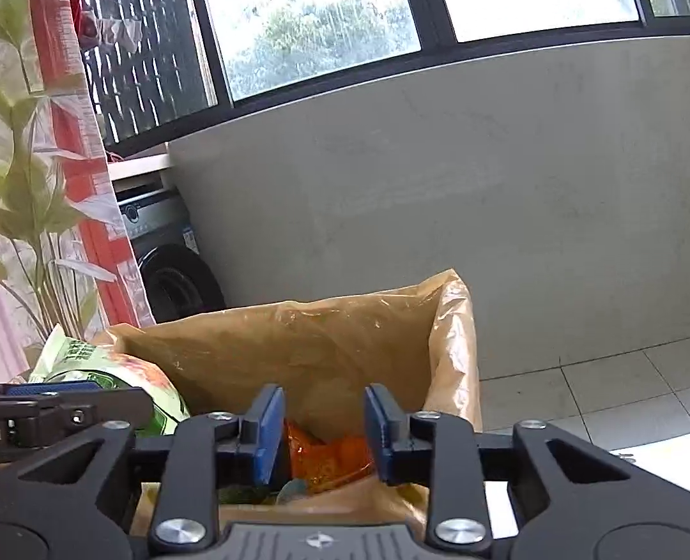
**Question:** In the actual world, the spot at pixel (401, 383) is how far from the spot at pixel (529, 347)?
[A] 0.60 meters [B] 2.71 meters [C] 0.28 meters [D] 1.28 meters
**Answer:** [D] 1.28 meters

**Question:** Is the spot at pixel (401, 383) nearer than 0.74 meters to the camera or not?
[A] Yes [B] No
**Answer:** [A] Yes

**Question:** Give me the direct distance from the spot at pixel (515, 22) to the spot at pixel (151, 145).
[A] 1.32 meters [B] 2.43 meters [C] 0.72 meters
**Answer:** [A] 1.32 meters

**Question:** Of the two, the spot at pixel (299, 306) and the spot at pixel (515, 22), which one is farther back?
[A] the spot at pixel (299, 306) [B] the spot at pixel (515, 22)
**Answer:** [B] the spot at pixel (515, 22)

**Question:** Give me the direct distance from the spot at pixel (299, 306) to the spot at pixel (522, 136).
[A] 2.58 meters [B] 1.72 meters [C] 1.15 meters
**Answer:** [C] 1.15 meters

